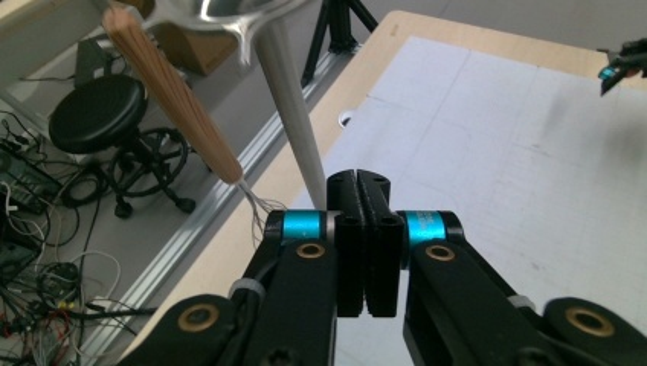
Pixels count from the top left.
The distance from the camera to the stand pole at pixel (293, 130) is 22.3 cm.
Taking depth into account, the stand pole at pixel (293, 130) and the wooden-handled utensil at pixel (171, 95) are 8.9 cm apart.
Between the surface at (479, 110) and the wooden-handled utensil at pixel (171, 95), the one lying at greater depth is the surface at (479, 110).
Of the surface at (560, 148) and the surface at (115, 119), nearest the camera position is the surface at (560, 148).
